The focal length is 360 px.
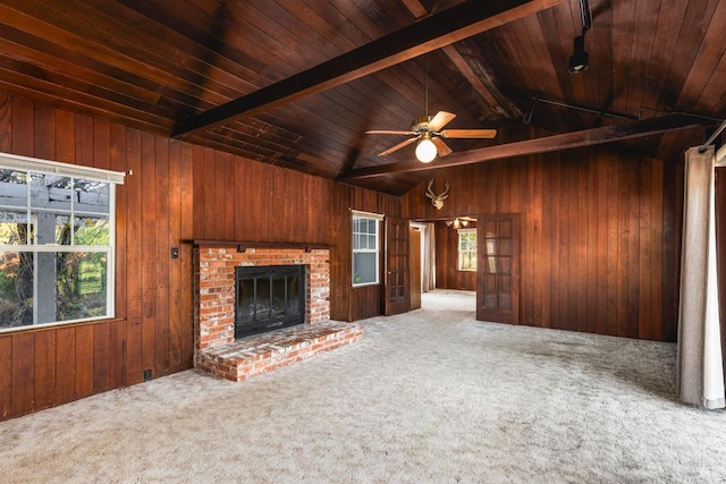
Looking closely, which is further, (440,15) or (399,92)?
(399,92)

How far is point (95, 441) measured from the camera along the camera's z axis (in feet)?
8.36

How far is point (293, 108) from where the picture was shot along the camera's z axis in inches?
163

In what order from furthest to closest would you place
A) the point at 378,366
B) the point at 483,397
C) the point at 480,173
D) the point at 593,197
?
the point at 480,173 → the point at 593,197 → the point at 378,366 → the point at 483,397

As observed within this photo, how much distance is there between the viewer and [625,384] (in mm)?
3648

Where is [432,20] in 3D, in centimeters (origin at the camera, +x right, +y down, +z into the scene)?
(43, -135, 219)

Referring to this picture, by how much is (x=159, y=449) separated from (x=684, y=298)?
15.2 feet

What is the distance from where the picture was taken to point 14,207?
118 inches

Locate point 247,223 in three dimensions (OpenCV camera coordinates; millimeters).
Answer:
(-1558, -246, 4828)

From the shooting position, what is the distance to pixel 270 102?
9.88 feet

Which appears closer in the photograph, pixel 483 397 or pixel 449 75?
pixel 483 397

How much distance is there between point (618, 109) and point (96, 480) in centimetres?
607

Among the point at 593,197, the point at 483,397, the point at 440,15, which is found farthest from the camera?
the point at 593,197

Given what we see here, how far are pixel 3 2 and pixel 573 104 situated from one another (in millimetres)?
5617

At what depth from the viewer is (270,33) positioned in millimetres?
2893

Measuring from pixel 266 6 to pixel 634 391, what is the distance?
471 centimetres

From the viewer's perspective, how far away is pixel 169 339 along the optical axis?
3.94 m

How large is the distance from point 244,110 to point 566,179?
5.55 metres

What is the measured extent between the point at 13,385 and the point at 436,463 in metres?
3.40

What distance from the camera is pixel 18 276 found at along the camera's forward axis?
3.03 metres

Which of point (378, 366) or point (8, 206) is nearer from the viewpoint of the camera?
point (8, 206)

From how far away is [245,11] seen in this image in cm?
263

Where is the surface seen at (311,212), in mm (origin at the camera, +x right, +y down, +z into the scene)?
(-846, -484, 5852)
